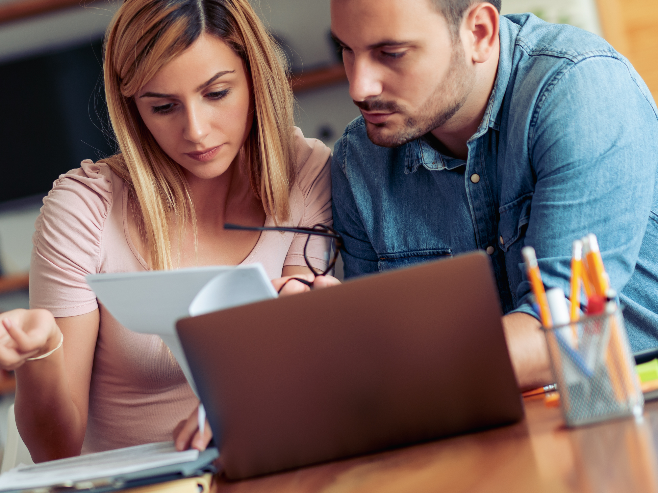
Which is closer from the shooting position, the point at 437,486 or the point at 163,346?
the point at 437,486

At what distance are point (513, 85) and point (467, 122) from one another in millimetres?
82

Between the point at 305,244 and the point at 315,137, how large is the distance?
3360mm

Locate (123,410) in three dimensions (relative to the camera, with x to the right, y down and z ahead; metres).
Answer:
(-0.32, 0.25, 1.66)

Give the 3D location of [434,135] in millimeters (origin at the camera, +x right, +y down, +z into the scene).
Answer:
(145, -155, 1547)

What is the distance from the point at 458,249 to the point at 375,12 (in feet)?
1.10

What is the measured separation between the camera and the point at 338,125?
197 inches

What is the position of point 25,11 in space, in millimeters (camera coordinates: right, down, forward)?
(-1345, -1047, 4756)

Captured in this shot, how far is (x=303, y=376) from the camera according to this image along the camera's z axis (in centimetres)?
94

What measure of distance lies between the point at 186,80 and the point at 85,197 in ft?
0.83

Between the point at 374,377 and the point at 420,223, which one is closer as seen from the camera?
the point at 374,377

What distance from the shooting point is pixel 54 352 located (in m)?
1.52

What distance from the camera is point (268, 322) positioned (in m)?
0.93

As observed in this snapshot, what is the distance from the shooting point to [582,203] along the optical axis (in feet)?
4.30

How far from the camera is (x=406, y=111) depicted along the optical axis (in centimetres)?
145

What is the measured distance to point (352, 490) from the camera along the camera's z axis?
2.77 feet

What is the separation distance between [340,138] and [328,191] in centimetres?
11

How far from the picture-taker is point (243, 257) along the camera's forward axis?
65.7 inches

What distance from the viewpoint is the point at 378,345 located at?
0.93 m

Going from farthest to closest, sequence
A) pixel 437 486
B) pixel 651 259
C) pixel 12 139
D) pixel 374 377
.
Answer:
pixel 12 139 → pixel 651 259 → pixel 374 377 → pixel 437 486

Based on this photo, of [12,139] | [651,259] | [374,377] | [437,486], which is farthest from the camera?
[12,139]

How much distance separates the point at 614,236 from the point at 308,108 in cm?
374

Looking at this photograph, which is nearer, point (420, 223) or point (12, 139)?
point (420, 223)
